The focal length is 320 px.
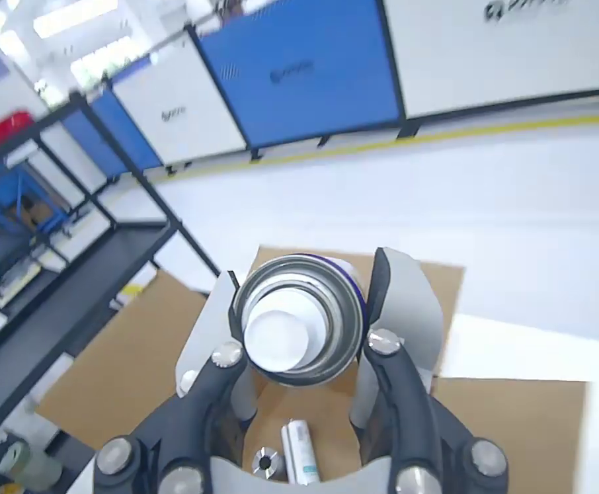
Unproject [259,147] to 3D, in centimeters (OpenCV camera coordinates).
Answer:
(-39.4, -93.2, 306.2)

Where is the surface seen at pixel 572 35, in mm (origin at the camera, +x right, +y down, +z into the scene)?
(1479, -1156, 1564)

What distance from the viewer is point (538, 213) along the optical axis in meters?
1.34

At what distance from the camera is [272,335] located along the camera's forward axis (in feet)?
0.29

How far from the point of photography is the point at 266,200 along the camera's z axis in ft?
7.98

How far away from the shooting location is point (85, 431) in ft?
1.21

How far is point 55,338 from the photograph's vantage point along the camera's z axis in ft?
2.22

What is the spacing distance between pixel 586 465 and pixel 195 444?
1.467 ft

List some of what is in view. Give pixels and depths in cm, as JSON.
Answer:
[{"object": "metal spray can", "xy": [299, 321], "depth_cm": 8.8}]

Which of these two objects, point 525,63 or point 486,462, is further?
point 525,63

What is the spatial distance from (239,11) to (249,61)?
343mm

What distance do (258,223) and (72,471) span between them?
1593mm

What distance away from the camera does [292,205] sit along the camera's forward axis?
2.23 meters

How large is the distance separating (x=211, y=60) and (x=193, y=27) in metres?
0.27

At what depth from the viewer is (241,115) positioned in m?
2.89

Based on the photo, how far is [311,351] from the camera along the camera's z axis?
3.45 inches

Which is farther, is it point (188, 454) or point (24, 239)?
point (24, 239)

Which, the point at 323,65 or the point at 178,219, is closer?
the point at 178,219
